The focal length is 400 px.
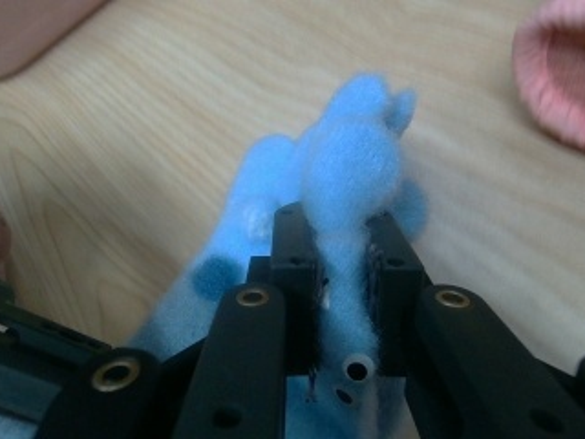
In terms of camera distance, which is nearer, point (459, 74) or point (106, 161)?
point (459, 74)

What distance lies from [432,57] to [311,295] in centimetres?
13.4

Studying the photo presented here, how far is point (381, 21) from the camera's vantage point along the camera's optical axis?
18.3 cm

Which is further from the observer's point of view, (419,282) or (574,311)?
(574,311)

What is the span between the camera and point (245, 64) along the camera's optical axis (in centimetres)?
19.3

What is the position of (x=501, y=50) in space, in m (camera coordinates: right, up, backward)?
(0.084, 0.068, -0.158)

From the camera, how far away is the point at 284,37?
0.640ft

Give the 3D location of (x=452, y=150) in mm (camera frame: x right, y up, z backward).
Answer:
(58, 25, -144)

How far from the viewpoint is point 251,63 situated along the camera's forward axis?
0.633 ft

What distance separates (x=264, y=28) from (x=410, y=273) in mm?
173

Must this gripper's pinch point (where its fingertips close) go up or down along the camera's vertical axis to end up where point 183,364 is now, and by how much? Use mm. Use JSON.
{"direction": "down", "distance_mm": 17}

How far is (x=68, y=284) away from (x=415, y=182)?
14.2 centimetres

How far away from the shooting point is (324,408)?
0.264ft

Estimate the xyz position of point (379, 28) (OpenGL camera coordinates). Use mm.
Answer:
(40, 88, -181)

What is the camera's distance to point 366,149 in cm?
7.2

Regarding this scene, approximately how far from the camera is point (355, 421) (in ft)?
0.258

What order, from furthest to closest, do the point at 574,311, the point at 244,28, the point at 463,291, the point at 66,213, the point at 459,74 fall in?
1. the point at 244,28
2. the point at 66,213
3. the point at 459,74
4. the point at 574,311
5. the point at 463,291

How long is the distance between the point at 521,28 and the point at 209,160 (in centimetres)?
12.1

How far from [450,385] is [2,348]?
82mm

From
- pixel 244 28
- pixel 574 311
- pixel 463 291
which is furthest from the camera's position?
pixel 244 28

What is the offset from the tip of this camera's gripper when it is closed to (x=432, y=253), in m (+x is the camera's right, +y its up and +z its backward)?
(0.037, -0.005, -0.016)

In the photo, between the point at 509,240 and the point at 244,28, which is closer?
the point at 509,240

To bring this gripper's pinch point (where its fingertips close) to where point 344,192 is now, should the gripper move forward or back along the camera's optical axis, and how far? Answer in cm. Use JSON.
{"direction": "back", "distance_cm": 3.7}

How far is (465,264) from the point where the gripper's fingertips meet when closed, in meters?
0.048

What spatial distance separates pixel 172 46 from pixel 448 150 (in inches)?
6.19

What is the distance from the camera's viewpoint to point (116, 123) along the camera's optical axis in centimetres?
19.8

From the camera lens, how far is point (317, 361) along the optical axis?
80 mm
